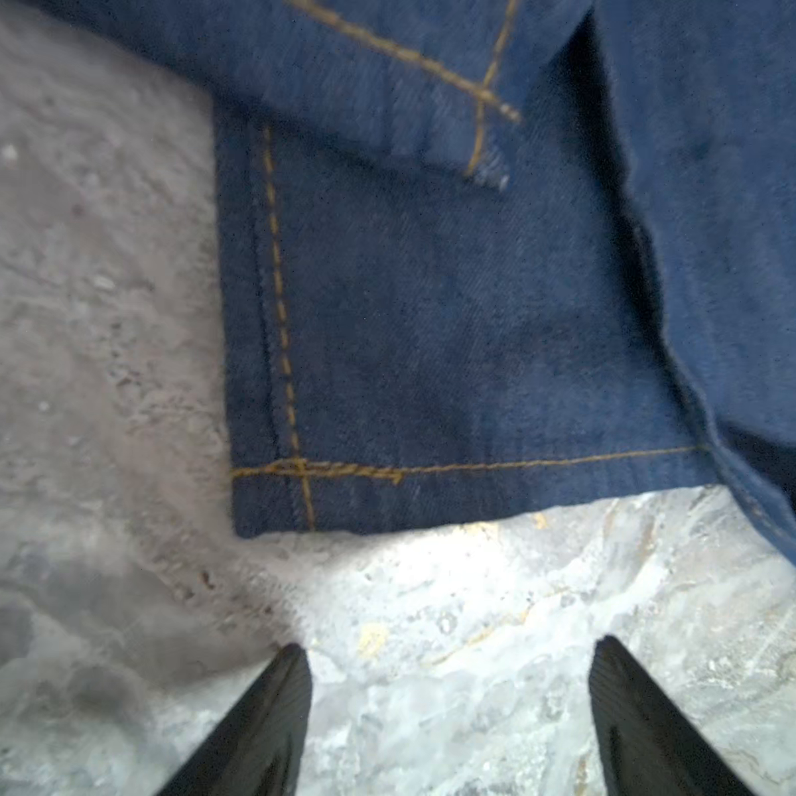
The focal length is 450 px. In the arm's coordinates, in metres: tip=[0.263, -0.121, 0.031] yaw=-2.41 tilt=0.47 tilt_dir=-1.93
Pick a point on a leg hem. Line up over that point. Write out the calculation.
Leg hem: at (446, 496)
Where the gripper would land: (409, 606)
Offset right in the picture ≈ 0.008 m
Offset up in the picture ≈ 0.028 m
Picture right, in the arm's axes = (cos(yaw), sin(yaw)) = (cos(-2.41), sin(-2.41)) = (-0.744, -0.668)
Picture up, in the arm's axes = (-sin(yaw), cos(yaw)) = (0.668, -0.744)
Move = offset right * picture right + offset up * picture up = 0.008 * (-0.744, -0.668) + 0.028 * (0.668, -0.744) = (0.013, -0.026) m
Target = tip + move = (0.263, -0.121) + (0.013, -0.026) = (0.276, -0.147) m
Distance to move = sqrt(0.013^2 + (-0.026)^2) = 0.029 m
Lined up already (within 0.02 m)? 0.029 >= 0.02, so no
